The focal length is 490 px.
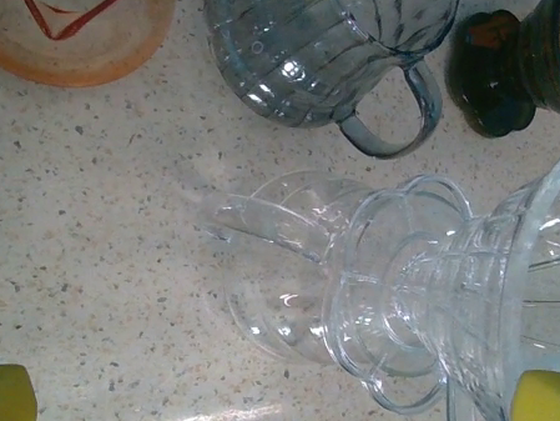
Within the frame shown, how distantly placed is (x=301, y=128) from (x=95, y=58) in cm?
11.2

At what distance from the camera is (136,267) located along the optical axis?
9.47 inches

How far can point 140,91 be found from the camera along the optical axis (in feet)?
0.796

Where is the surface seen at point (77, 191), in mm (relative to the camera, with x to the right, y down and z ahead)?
(-96, -9, 227)

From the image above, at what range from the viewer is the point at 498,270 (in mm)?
122

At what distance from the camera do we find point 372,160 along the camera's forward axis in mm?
319

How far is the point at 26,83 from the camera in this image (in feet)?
0.709

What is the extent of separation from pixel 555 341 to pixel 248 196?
0.161 m

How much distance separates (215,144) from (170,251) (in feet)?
0.205

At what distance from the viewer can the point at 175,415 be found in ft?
0.818

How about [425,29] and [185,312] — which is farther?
[185,312]

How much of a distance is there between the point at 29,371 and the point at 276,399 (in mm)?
134

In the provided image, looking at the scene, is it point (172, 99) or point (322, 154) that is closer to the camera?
point (172, 99)

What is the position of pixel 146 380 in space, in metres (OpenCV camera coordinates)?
(-0.068, 0.086, 0.242)

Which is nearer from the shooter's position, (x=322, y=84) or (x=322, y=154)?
(x=322, y=84)

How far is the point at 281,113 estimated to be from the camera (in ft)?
0.839

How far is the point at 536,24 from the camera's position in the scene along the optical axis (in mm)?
300
